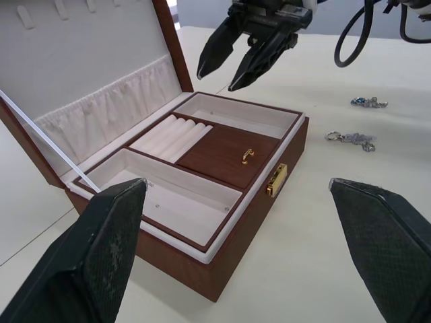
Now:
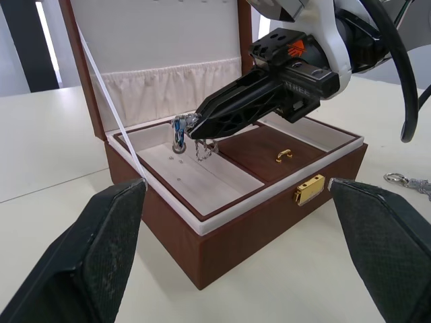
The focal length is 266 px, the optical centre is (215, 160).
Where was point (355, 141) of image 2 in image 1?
[299, 119]
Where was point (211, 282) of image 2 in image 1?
[220, 292]
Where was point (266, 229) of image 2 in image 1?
[252, 227]
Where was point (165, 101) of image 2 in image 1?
[110, 124]
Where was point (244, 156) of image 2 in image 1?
[212, 166]
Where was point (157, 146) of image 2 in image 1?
[119, 173]
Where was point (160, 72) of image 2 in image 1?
[96, 96]
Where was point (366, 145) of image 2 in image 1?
[307, 118]
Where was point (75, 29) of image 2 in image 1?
out of view
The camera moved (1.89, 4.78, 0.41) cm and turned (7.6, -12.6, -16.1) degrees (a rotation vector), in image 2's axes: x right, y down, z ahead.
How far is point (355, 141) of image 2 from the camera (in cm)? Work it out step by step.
Same point in image 1: (299, 119)
Lens distortion: small
Without the rotation = (299, 119) rotated by (-7.6, 12.6, 16.1) degrees = (372, 188)
Disparity in y = 188 - 141 = 47 px
Pixels from centre = 188 - 160 = 28 px
Depth = (focal length * move down - pixels from centre * move ahead) / disparity = (266 * 4.78 - 28 * 0.41) / 47 = (1271.48 - 11.48) / 47 = 1260 / 47 = 26.8 cm
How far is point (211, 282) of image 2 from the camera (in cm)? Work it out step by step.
Same point in image 1: (220, 292)
Lens distortion: small
Without the rotation = (220, 292) rotated by (-7.6, 12.6, 16.1) degrees = (236, 346)
Disparity in y = 346 - 282 = 64 px
Pixels from centre = 346 - 160 = 186 px
Depth = (focal length * move down - pixels from centre * move ahead) / disparity = (266 * 4.78 - 186 * 0.41) / 64 = (1271.48 - 76.26) / 64 = 1195.22 / 64 = 18.7 cm
